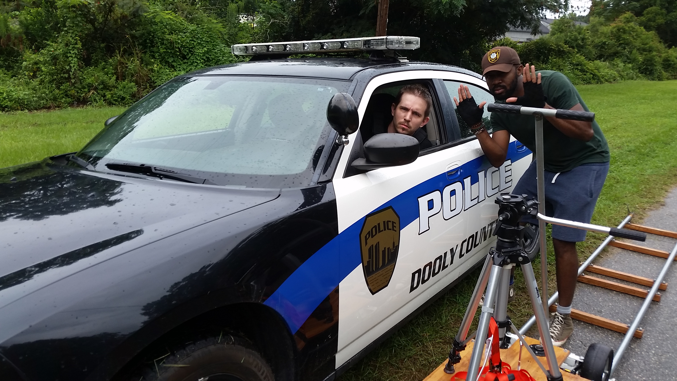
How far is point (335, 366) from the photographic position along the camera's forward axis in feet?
7.04

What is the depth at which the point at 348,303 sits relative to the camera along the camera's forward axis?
6.86 feet

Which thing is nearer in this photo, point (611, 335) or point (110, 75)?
point (611, 335)

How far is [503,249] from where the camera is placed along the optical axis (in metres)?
1.85

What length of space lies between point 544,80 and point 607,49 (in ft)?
116

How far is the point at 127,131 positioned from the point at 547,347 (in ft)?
7.77

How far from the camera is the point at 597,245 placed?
179 inches

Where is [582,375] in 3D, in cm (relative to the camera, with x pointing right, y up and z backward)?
(127, -96, -244)

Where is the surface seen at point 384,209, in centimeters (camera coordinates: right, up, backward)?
(22, -9, -227)

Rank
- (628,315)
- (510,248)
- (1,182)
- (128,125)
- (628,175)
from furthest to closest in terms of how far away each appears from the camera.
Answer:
(628,175)
(628,315)
(128,125)
(1,182)
(510,248)

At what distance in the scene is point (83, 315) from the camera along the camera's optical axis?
4.18ft

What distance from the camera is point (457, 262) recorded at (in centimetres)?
302

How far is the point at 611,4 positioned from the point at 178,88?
58.1m

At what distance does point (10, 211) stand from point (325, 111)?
4.46 ft

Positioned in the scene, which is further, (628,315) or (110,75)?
(110,75)

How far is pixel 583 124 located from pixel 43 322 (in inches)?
108

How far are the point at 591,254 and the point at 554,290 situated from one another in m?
0.91

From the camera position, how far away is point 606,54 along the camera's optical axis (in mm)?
32156

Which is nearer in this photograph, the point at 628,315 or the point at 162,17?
the point at 628,315

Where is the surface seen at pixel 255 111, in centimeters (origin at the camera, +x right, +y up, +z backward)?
(-43, 41, -243)

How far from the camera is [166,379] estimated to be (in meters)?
1.42

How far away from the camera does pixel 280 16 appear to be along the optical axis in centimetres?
1845

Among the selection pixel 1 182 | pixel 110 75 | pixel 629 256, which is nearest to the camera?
pixel 1 182
